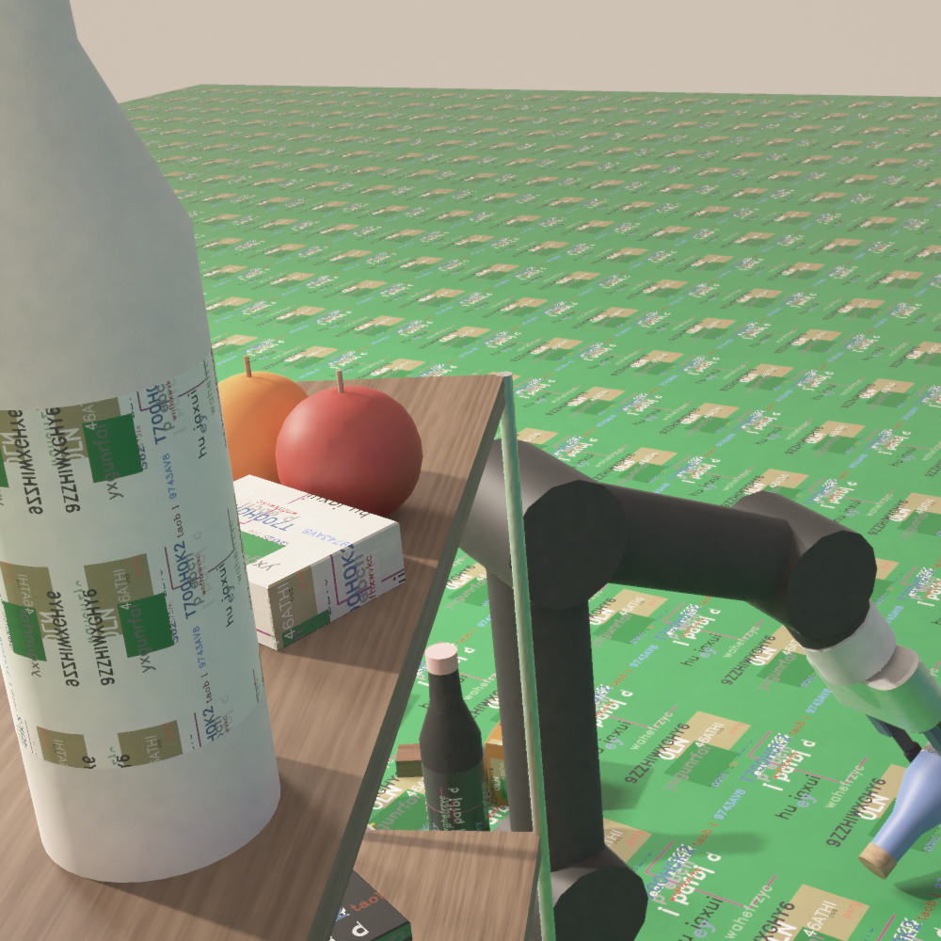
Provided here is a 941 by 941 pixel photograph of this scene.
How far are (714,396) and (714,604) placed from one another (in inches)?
30.75

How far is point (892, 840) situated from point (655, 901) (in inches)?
8.84

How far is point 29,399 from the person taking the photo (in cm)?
38.8

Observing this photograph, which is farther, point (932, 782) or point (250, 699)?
point (932, 782)

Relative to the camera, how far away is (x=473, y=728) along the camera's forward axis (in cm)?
142.4

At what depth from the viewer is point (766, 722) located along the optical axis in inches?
65.58

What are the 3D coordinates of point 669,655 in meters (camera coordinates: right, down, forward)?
(0.241, 0.224, 1.819)

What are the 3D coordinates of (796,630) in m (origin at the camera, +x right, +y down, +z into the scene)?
(0.270, 0.133, 1.240)

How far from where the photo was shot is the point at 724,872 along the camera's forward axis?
56.34 inches

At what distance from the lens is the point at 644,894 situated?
118.8 centimetres

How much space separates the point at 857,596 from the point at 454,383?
1.818 ft

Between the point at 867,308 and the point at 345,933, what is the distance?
8.647ft

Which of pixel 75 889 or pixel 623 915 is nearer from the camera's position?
pixel 75 889

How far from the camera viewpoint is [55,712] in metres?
0.43

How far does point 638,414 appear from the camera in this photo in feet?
8.50

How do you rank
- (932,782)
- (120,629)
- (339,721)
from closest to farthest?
(120,629)
(339,721)
(932,782)

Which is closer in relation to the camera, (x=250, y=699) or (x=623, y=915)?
(x=250, y=699)

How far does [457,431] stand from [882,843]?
79.7cm

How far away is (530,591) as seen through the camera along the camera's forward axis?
1.04m

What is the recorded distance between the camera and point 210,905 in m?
0.43

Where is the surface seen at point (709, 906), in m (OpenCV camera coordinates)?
(0.222, 0.403, 1.388)

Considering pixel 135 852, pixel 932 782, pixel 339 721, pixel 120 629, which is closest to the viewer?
pixel 120 629

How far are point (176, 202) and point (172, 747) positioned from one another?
0.15 meters
